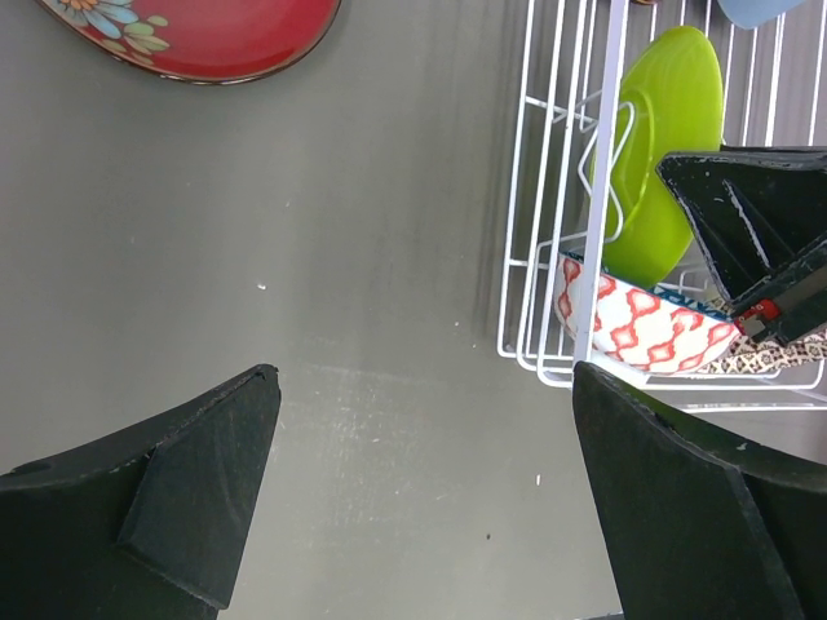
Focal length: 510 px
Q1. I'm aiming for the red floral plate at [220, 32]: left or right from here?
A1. Left

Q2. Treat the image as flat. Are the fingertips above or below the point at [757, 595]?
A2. Above

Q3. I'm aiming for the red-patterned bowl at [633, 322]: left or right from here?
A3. Right

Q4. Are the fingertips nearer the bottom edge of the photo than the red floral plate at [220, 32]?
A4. Yes

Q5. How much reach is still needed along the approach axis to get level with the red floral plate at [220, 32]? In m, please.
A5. 0.185 meters

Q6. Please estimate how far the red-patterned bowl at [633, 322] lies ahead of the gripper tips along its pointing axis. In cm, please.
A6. 8.7 centimeters

